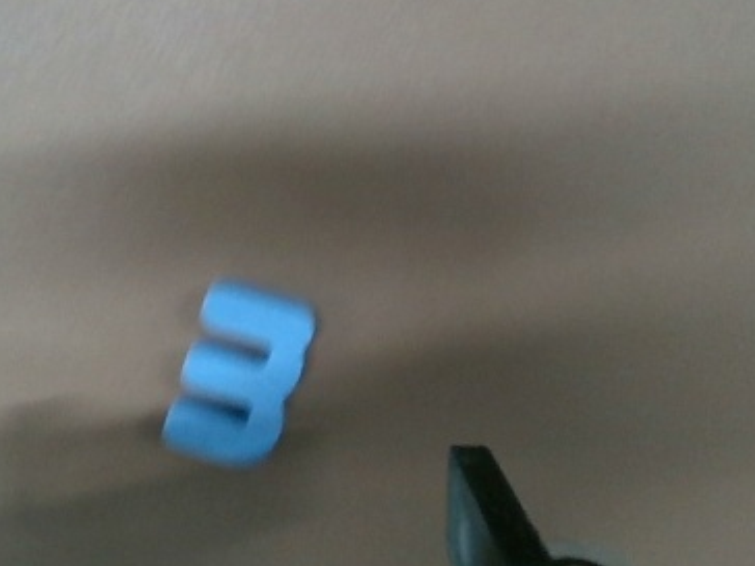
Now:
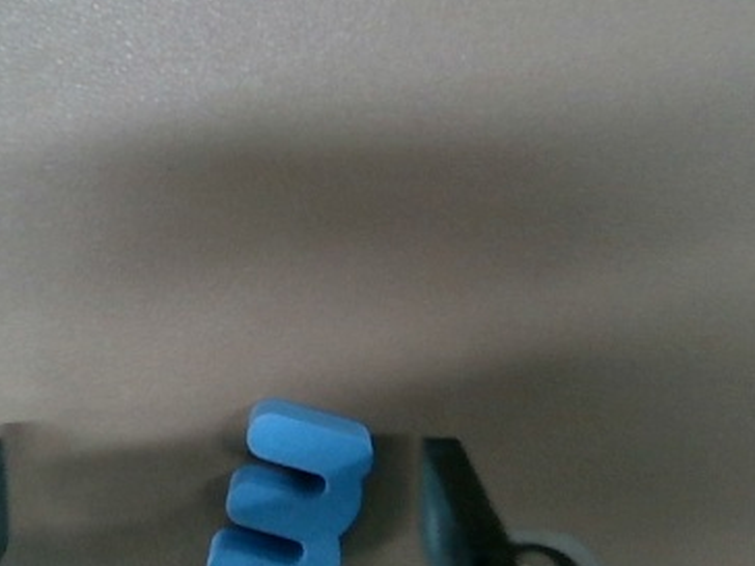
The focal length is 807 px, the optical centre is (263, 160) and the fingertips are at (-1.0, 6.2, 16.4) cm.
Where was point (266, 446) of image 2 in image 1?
[217, 323]
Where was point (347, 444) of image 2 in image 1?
[291, 322]
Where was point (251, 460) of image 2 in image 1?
[204, 338]
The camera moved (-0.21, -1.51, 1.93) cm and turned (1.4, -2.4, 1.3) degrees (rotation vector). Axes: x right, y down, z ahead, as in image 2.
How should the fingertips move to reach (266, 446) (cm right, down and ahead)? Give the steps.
In image 1: (217, 323)
Lens distortion: small
Without the rotation = (217, 323) rotated by (-1.4, 2.4, -1.3) degrees = (255, 344)
Shift in y = 344 − 446 = -102 px
Pixels from centre = 344 − 160 = 184 px
Depth = (focal length × move down − pixels from centre × move ahead) / shift = (807 × (-1.51) − 184 × 1.93) / (-102) = (-1218.57 − 355.12) / (-102) = -1573.69 / (-102) = 15.4 cm
Right of the camera = (x − centre x) × depth / focal length = (266 − 263) × 15.4 / 807 = 0.1 cm
Down from the camera = (y − centre y) × depth / focal length = (446 − 160) × 15.4 / 807 = 5.5 cm
From the fingertips = (right, down, depth) − fingertips = (0.1, 5.5, 15.4) − (-1.0, 6.2, 16.4) = (1.1, -0.7, -1.0) cm
Between the fingers? yes
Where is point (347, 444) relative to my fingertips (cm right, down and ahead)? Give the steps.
In image 1: (291, 322)
Lens distortion: small
Without the rotation = (291, 322) rotated by (-1.4, 2.4, -1.3) degrees = (329, 342)
Shift in y = 342 − 444 = -102 px
Pixels from centre = 342 − 160 = 182 px
Depth = (focal length × move down − pixels from centre × move ahead) / shift = (807 × (-1.51) − 182 × 1.93) / (-102) = (-1218.57 − 351.26) / (-102) = -1569.83 / (-102) = 15.4 cm
Right of the camera = (x − centre x) × depth / focal length = (347 − 263) × 15.4 / 807 = 1.6 cm
Down from the camera = (y − centre y) × depth / focal length = (444 − 160) × 15.4 / 807 = 5.4 cm
From the fingertips = (right, down, depth) − fingertips = (1.6, 5.4, 15.4) − (-1.0, 6.2, 16.4) = (2.6, -0.8, -1.0) cm
Between the fingers? maybe
